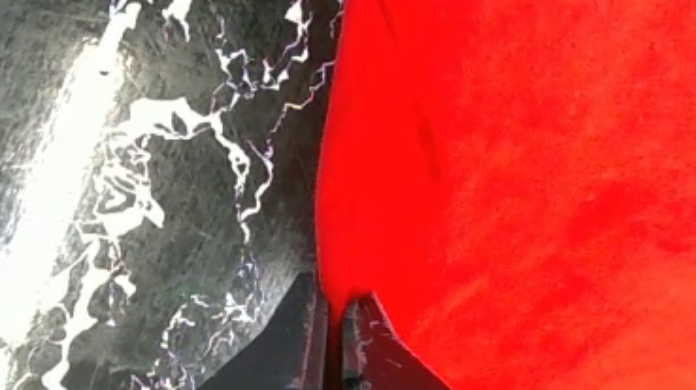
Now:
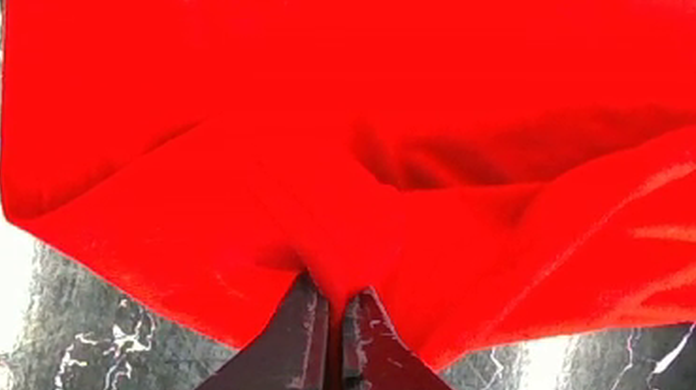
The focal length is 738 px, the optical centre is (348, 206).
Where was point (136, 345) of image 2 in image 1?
[243, 316]
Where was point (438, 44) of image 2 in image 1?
[569, 89]
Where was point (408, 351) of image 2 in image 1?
on the gripper
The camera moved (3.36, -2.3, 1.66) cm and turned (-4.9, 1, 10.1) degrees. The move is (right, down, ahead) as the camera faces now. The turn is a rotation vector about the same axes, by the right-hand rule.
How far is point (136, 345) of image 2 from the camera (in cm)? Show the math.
In image 1: (243, 316)
Lens distortion: small
Without the rotation = (243, 316) rotated by (4.9, -1, -10.1) degrees = (246, 270)
Shift in x = 246 - 136 = 110 px
Pixels from centre = 246 - 348 = -102 px
Depth = (focal length × move right - pixels from centre × move ahead) / shift = (738 × 3.36 - (-102) × 1.66) / 110 = (2479.68 - (-169.32)) / 110 = 2649 / 110 = 24.1 cm
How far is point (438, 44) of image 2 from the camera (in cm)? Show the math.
In image 1: (569, 89)
Lens distortion: small
Without the rotation = (569, 89) rotated by (4.9, -1, -10.1) degrees = (529, -12)
Shift in x = 529 - 438 = 91 px
Pixels from centre = 529 - 348 = 181 px
Depth = (focal length × move right - pixels from centre × move ahead) / shift = (738 × 3.36 - 181 × 1.66) / 91 = (2479.68 - 300.46) / 91 = 2179.22 / 91 = 23.9 cm
